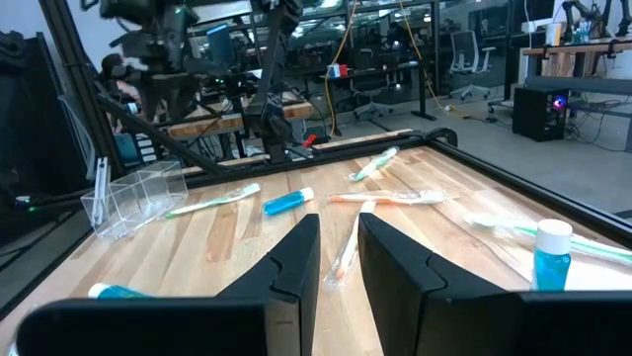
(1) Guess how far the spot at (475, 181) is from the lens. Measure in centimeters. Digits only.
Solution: 56.2
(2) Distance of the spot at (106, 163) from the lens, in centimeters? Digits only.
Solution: 68.9
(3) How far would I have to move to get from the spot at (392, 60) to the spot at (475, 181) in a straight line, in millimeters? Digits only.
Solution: 3859
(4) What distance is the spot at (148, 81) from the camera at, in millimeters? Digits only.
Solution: 537
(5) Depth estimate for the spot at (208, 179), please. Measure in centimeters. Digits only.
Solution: 74.4
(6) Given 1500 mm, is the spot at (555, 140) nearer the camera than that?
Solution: no
